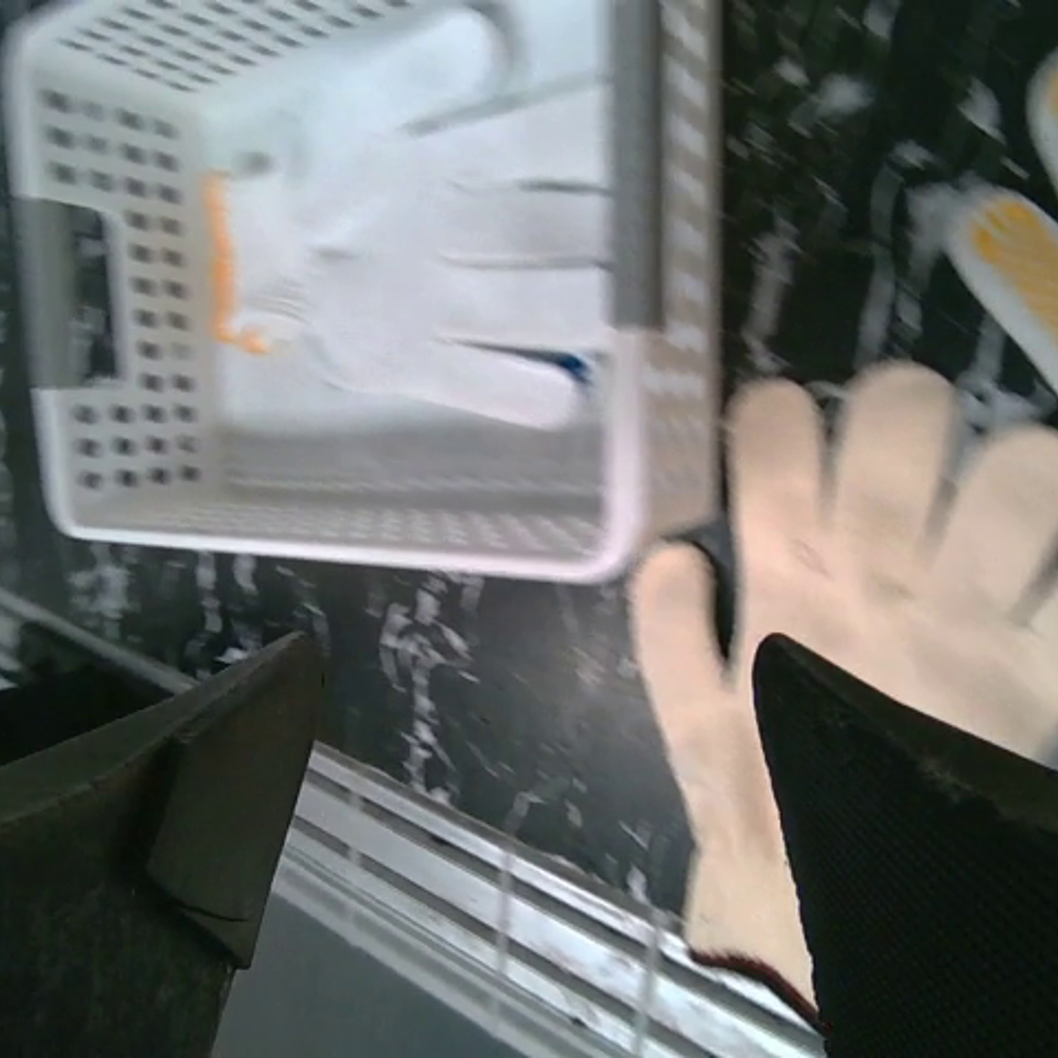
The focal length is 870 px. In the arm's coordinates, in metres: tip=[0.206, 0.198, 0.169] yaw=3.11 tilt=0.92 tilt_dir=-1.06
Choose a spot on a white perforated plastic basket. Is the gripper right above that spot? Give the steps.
White perforated plastic basket: at (210, 450)
Going straight down, the gripper lands at: (814, 556)
Offset right in the picture: about -0.299 m
Offset up in the picture: about 0.031 m
Picture right, in the arm's axes = (cos(yaw), sin(yaw)) = (cos(3.11), sin(3.11)) = (-1.000, 0.032)
Picture up, in the arm's axes = (-sin(yaw), cos(yaw)) = (-0.032, -1.000)
Move = offset right * picture right + offset up * picture up = -0.299 * (-1.000, 0.032) + 0.031 * (-0.032, -1.000) = (0.298, -0.041) m
Goal = tip + move = (0.206, 0.198) + (0.298, -0.041) = (0.504, 0.157) m
Length of the move = sqrt(0.298^2 + (-0.041)^2) = 0.301 m
Lined up (within 0.02 m)? 0.301 >= 0.02, so no
